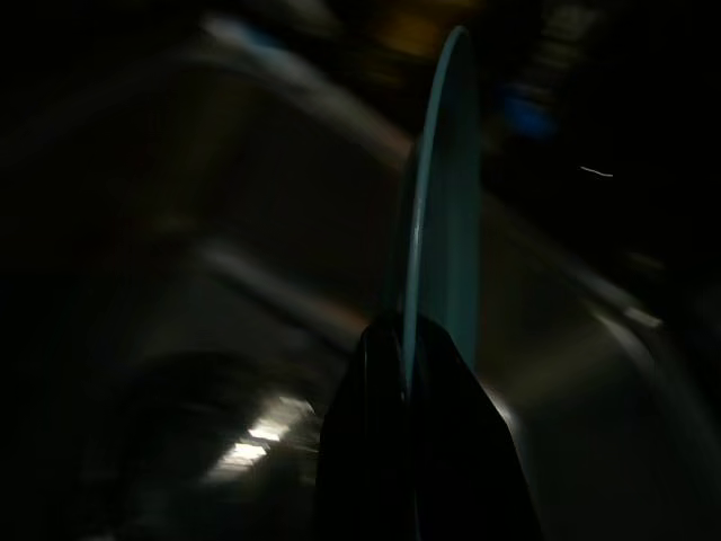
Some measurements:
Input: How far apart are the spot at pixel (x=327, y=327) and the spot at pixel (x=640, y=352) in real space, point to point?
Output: Around 27.6 centimeters
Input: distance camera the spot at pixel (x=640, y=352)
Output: Around 38.6 centimeters
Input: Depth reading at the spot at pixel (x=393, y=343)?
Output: Around 8.8 centimeters
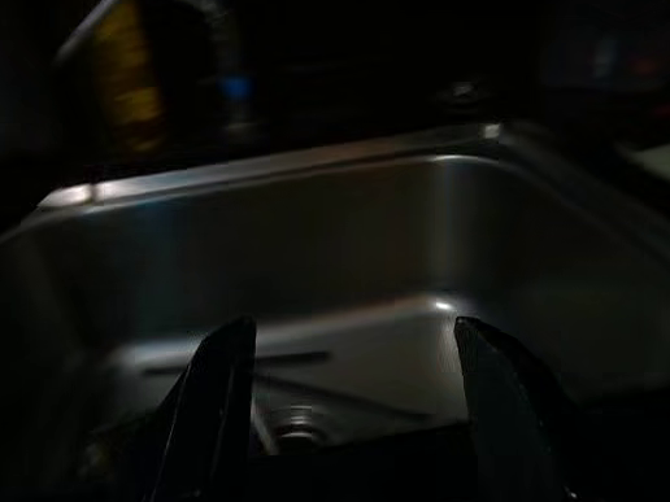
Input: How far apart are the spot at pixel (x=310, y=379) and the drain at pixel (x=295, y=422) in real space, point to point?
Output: Around 5.1 centimeters
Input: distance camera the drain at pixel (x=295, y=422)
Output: Around 48.5 centimeters
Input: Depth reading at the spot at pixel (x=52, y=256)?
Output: Around 48.2 centimeters
